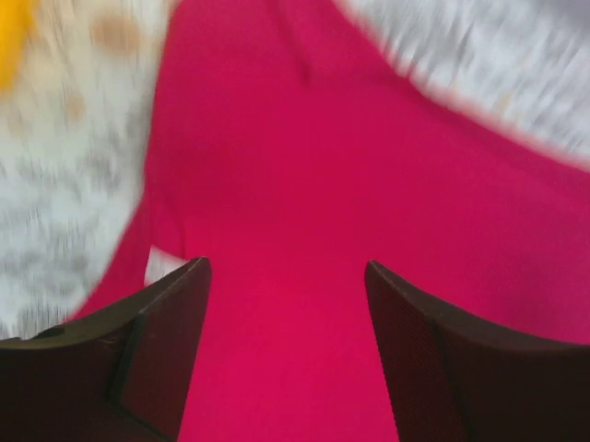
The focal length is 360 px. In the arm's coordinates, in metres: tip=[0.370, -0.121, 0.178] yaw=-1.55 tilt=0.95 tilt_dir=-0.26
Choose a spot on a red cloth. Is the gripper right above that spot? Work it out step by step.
Red cloth: at (301, 165)
Spot straight below the gripper: (217, 249)
Offset right in the image ≈ 0.076 m
Offset up in the image ≈ 0.075 m
Image right, in the arm's axes = (cos(yaw), sin(yaw)) = (cos(-1.55), sin(-1.55)) = (0.021, -1.000)
Image up, in the arm's axes = (-sin(yaw), cos(yaw)) = (1.000, 0.021)
Move = offset right · image right + offset up · image up = 0.076 · (0.021, -1.000) + 0.075 · (1.000, 0.021) = (0.077, -0.074) m
Goal = tip + move = (0.370, -0.121) + (0.077, -0.074) = (0.447, -0.195) m
Distance to move = √(0.077² + (-0.074)²) = 0.107 m
Lined up (within 0.02 m)? 0.107 ≥ 0.02, so no
